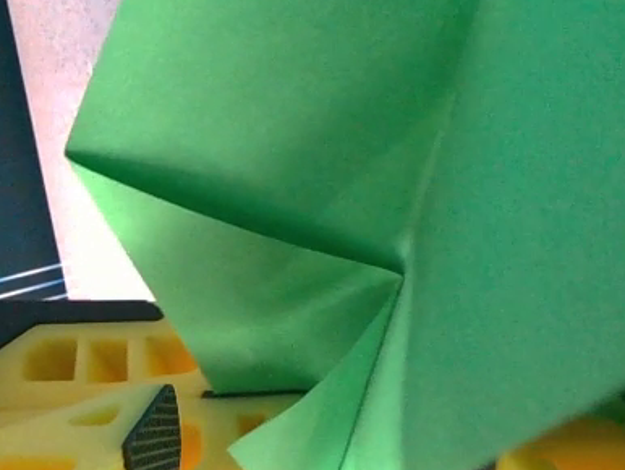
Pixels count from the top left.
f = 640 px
Is the gap between the fingertips and the green sheet located at 444,145 smaller than 57mm?

yes

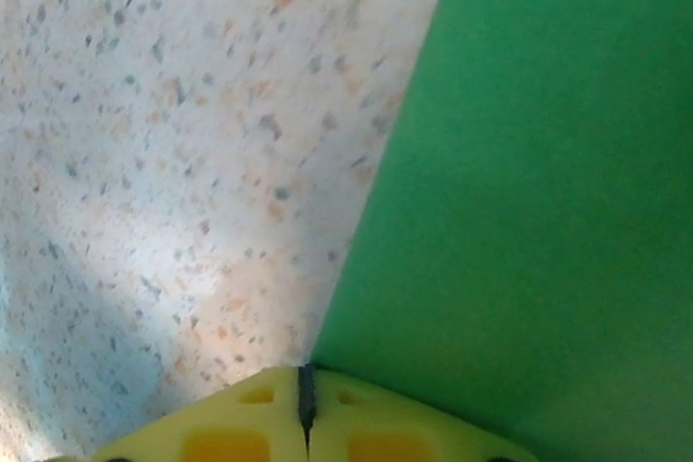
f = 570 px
Is the gap between the fingertips and the green sheet located at 553,281 smaller than 30mm?

no

